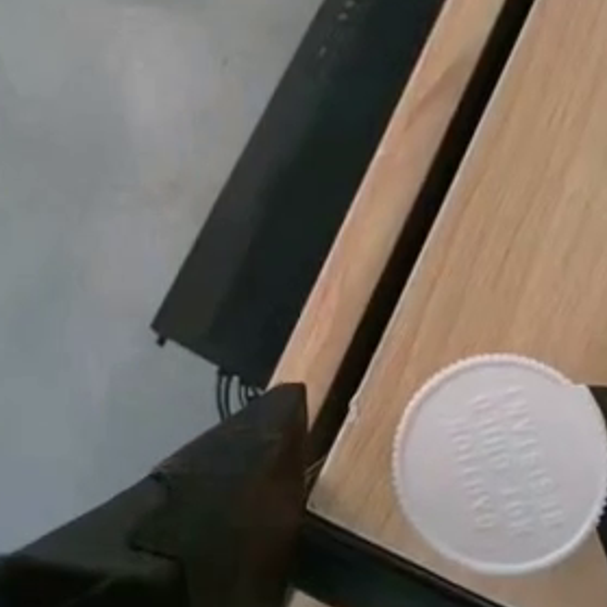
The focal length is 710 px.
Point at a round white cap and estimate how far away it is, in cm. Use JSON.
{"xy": [501, 451], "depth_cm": 7.6}
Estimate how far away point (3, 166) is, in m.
1.169
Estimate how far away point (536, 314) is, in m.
0.141
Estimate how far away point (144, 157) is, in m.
1.146
